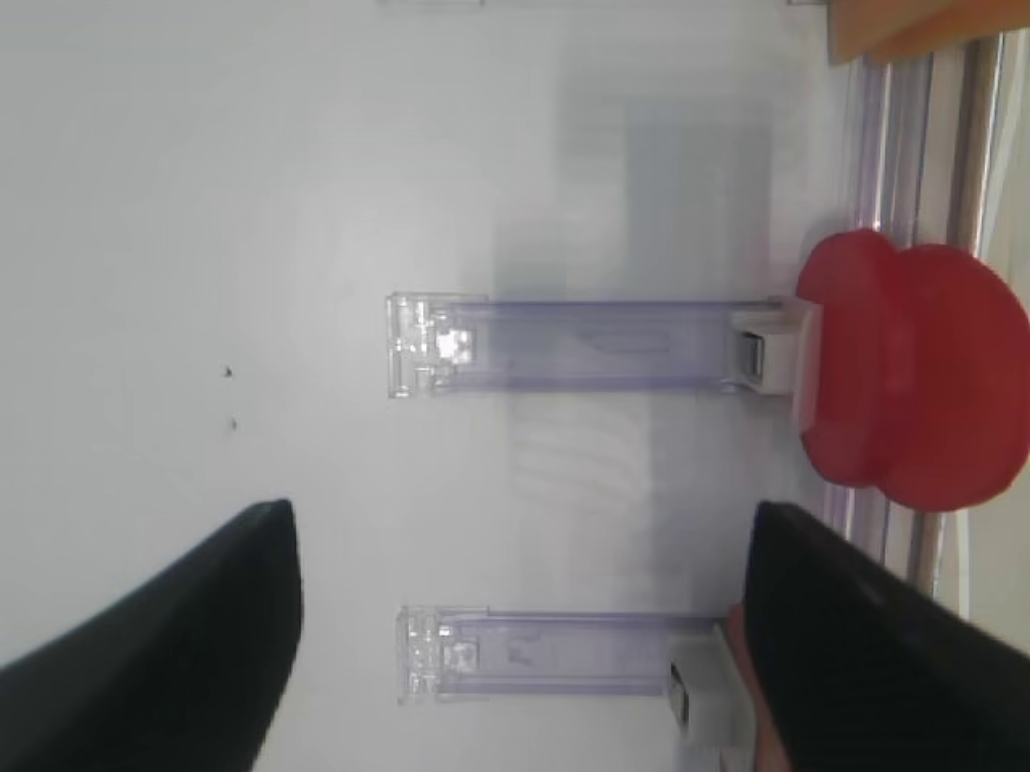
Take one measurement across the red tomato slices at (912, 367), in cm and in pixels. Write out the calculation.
Real size: about 8.1 cm
Edges: (912, 248), (912, 509)
Apparent size = 509 - 248 = 261 px
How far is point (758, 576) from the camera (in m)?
0.113
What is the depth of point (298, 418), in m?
0.303
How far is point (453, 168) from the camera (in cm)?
28.6
